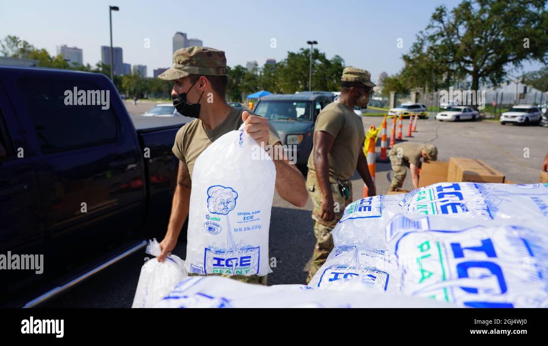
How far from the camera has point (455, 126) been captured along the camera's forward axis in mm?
26453

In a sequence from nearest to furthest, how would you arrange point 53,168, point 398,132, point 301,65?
point 53,168 → point 398,132 → point 301,65

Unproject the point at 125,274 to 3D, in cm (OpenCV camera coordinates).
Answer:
(-150, 103, 377)

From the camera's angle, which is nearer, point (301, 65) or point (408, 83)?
point (301, 65)

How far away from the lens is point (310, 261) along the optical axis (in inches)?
164

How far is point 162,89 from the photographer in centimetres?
7700

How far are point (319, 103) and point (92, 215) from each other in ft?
24.3

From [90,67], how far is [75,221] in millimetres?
61233

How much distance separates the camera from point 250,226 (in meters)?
1.67

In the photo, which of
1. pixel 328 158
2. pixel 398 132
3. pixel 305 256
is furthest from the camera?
pixel 398 132

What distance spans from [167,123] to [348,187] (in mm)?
2414

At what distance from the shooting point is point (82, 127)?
307 centimetres

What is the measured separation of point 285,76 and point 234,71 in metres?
13.5

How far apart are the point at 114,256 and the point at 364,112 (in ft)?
127

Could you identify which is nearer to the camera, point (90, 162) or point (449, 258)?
point (449, 258)

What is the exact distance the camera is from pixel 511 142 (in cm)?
1689

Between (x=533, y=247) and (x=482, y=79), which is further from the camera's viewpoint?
(x=482, y=79)

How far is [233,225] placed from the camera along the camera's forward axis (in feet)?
5.33

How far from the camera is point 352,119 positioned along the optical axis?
3225 millimetres

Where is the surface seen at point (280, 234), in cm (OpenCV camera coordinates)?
(8, 83, 500)

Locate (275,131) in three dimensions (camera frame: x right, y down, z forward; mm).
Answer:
(8, -224, 2002)

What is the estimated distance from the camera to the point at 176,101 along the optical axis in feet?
7.09

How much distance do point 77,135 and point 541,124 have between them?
1296 inches
